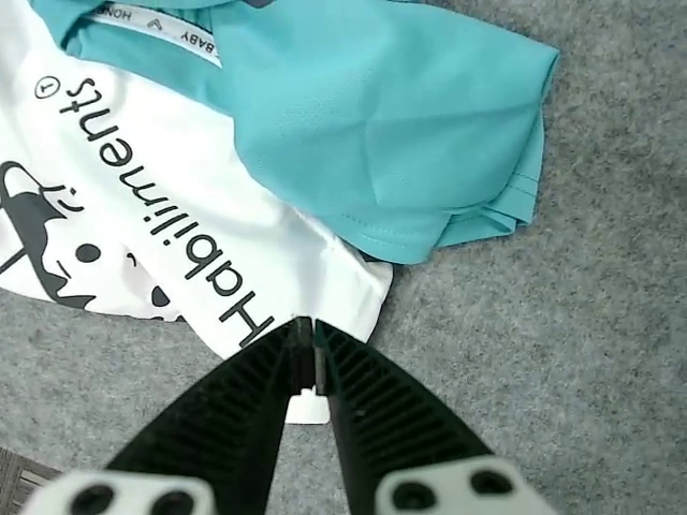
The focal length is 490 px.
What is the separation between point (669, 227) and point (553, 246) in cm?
5.4

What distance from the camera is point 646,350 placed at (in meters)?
0.249

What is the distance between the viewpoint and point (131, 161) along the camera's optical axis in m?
0.208

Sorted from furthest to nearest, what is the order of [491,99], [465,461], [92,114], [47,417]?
[47,417], [92,114], [491,99], [465,461]

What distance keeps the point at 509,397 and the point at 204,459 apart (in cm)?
21.7

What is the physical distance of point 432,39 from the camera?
6.80 inches

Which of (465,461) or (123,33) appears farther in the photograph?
(123,33)

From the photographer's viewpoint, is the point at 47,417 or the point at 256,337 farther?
the point at 47,417

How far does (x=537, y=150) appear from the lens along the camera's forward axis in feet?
0.715

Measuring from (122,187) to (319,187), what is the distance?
8.3 cm

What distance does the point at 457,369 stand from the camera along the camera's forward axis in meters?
0.260

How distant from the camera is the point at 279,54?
17.9cm

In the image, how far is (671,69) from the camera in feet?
0.712

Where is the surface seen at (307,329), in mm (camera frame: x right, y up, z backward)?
(-6, -21, -130)

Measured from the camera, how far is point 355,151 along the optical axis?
0.594 feet

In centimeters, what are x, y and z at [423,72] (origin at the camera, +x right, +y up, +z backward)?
(3.3, 6.3, -17.1)

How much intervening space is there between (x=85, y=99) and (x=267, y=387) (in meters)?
0.162

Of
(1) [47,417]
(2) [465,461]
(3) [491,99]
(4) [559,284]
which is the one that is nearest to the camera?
(2) [465,461]

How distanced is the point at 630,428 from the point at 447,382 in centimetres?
9.9

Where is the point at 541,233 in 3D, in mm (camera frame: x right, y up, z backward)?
(103, 10, -240)

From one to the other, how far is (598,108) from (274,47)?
0.150 metres

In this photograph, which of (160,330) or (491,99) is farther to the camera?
(160,330)

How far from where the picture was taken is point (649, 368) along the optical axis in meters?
0.251
